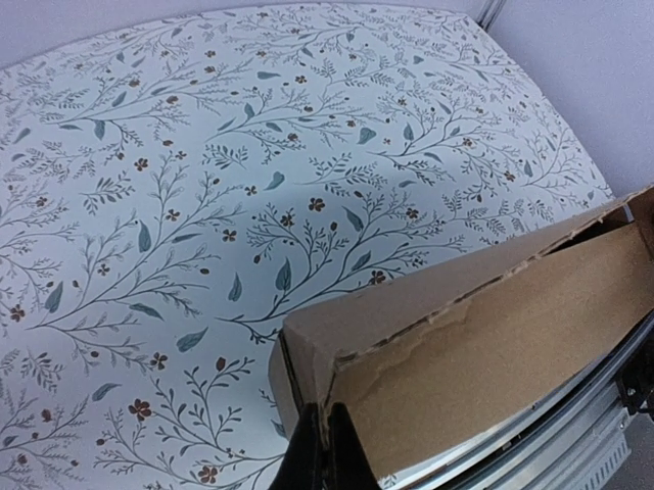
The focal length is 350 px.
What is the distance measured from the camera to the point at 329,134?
39.9 centimetres

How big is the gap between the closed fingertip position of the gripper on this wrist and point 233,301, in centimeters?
21.9

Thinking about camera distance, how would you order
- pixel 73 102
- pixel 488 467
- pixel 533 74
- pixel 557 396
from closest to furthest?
pixel 488 467 → pixel 557 396 → pixel 73 102 → pixel 533 74

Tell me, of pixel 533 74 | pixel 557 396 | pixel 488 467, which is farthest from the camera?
pixel 533 74

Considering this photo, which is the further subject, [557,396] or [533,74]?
[533,74]

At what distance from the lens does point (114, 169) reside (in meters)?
0.331

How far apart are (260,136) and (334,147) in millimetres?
86

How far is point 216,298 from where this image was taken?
29.4 cm

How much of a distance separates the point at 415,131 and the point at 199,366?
371 mm

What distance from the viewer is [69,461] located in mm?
202

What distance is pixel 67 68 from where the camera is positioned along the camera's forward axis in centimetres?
39.1

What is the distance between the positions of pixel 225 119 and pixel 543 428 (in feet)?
1.643

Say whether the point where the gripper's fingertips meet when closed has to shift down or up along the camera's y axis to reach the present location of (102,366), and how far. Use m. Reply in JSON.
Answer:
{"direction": "down", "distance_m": 0.058}

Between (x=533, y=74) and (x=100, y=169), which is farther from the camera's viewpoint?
(x=533, y=74)

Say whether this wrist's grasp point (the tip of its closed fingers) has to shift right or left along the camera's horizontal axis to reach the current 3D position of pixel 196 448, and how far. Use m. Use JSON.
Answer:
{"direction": "left", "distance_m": 0.103}

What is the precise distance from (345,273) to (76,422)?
28.7cm

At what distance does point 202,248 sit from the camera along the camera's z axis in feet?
1.023

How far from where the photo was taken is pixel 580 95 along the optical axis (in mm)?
527

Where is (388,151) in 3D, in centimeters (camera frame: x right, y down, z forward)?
(7.8, -10.6, 40.4)

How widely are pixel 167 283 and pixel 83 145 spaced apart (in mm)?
216

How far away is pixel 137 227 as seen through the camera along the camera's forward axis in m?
0.309

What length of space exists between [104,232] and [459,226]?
378mm

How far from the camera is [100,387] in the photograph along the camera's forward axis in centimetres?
23.9

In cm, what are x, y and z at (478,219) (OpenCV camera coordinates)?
(18.3, -2.4, 38.3)

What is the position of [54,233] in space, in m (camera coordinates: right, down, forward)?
(-0.279, -0.007, 0.288)

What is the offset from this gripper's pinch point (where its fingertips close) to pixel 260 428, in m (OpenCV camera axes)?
(-0.052, 0.101, 0.160)

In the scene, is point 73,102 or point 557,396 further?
point 73,102
